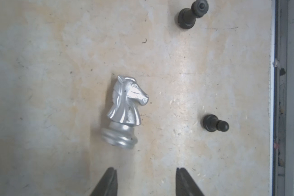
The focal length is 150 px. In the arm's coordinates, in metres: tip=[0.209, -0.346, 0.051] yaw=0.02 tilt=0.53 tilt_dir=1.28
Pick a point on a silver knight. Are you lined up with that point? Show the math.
Silver knight: at (124, 112)
Going straight down, the gripper lands at: (133, 147)
Offset right in the image ≈ -0.009 m
Offset up in the image ≈ 0.031 m
Image right, in the arm's axes = (cos(yaw), sin(yaw)) = (cos(0.02), sin(0.02)) = (1.000, 0.020)
Image up, in the arm's axes = (-sin(yaw), cos(yaw)) = (-0.020, 1.000)
Move = offset right × image right + offset up × image up = -0.009 × (1.000, 0.020) + 0.031 × (-0.020, 1.000) = (-0.010, 0.031) m
Goal = tip + move = (0.209, -0.346) + (-0.010, 0.031) = (0.199, -0.315) m
Length of the move = √((-0.010)² + 0.031²) = 0.033 m
Lined up (within 0.02 m)? 0.033 ≥ 0.02, so no
